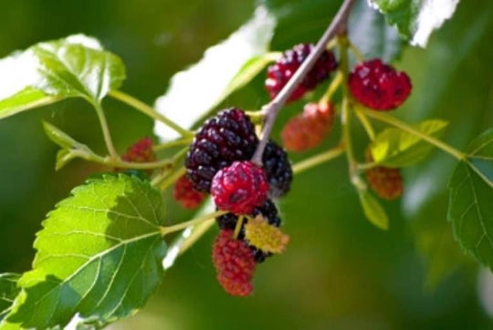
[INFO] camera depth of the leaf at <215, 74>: 0.54 m
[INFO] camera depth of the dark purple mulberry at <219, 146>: 0.44 m
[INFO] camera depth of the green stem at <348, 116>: 0.48 m
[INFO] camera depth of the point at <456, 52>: 0.58 m
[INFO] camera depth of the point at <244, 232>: 0.43 m
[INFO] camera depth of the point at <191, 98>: 0.54 m
